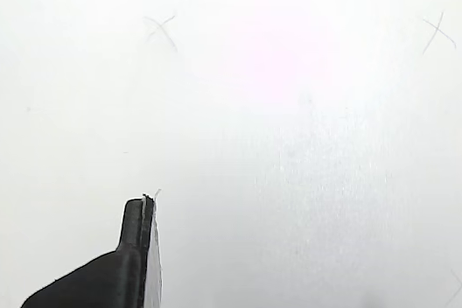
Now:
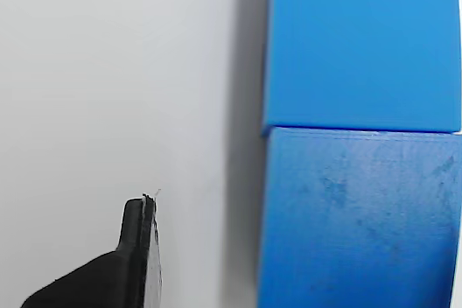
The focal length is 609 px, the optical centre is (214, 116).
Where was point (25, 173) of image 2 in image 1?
out of view
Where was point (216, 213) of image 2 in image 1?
out of view
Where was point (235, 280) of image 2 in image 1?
out of view
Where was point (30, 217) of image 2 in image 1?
out of view
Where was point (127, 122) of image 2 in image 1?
out of view
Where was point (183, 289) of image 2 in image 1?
out of view
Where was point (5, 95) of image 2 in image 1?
out of view
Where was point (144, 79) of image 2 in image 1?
out of view
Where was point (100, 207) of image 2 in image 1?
out of view
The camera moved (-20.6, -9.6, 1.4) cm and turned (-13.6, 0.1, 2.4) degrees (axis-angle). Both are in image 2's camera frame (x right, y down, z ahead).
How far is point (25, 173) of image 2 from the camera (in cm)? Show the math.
In image 1: out of view, so can't triangulate
Depth by eye ≈ 19.4 cm
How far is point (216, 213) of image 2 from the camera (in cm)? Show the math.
In image 1: out of view, so can't triangulate
Depth by eye ≈ 19.1 cm
